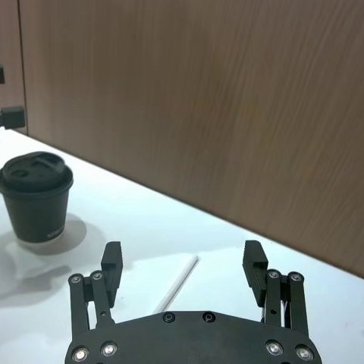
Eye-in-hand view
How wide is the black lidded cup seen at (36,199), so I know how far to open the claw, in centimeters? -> ~8.3 cm
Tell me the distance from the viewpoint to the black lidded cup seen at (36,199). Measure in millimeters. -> ~340 mm
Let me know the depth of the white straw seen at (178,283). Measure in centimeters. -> ~38.1 cm
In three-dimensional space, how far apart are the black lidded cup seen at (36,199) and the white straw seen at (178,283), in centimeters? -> ~20.1 cm
